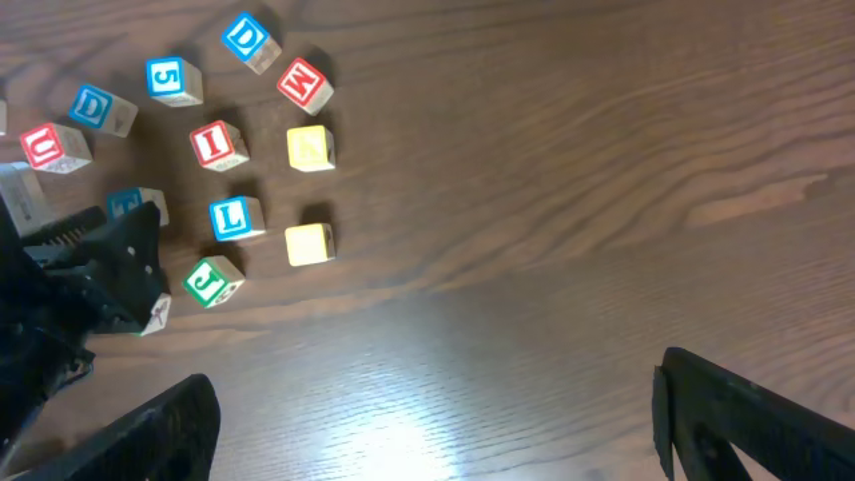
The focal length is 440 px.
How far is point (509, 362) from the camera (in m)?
0.37
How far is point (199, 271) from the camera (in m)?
0.35
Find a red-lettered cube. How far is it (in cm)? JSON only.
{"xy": [58, 152], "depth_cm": 35.4}
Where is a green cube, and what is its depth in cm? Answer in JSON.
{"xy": [215, 279], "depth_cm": 35.0}
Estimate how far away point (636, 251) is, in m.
0.37
